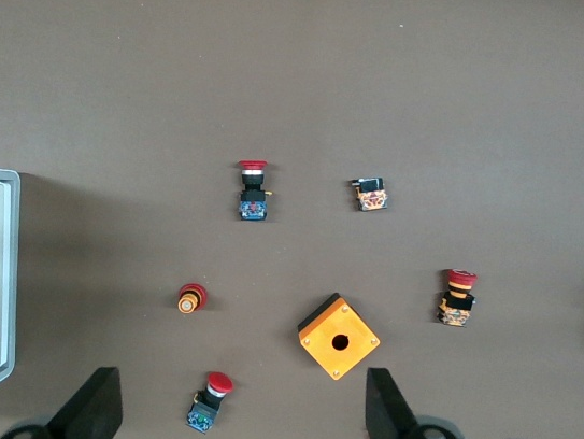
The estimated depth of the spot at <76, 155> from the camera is 21.9 in.
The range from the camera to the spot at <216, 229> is 22.6 in.
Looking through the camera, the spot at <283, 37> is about 22.1 in away.
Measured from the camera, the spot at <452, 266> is 23.4 in away.
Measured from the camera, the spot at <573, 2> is 22.8 in away.
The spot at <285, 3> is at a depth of 22.0 in.
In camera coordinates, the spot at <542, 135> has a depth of 23.2 in.
